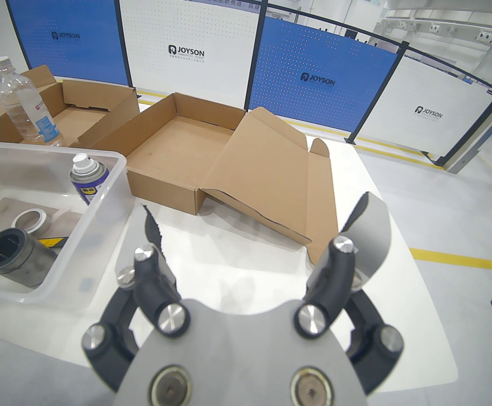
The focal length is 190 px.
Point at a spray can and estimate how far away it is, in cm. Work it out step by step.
Position in the image: (87, 173)
Edge pixels: (76, 189), (94, 160)
Span in pixels = sqrt((94 - 76)^2 + (189 - 160)^2) = 34 px
Actual span: about 4.2 cm
Depth = focal length * actual span / span in pixels = 190 * 4.2 / 34 = 23.5 cm
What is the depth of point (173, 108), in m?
0.519
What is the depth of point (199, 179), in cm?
38.1
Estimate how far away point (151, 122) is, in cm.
44.3
